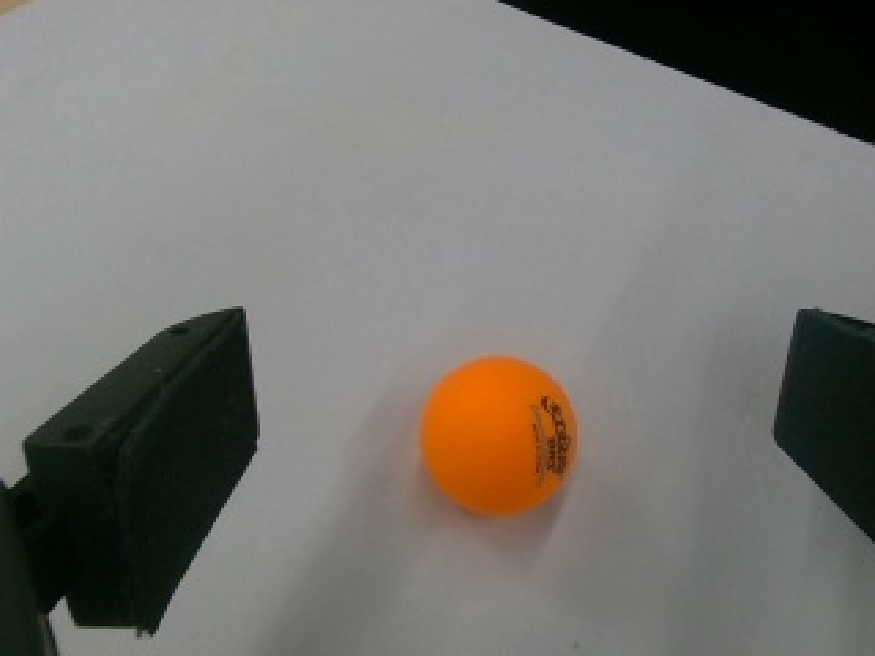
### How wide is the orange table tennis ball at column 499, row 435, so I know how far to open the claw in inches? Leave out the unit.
1.5

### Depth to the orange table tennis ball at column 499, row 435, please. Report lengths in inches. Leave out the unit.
5.3

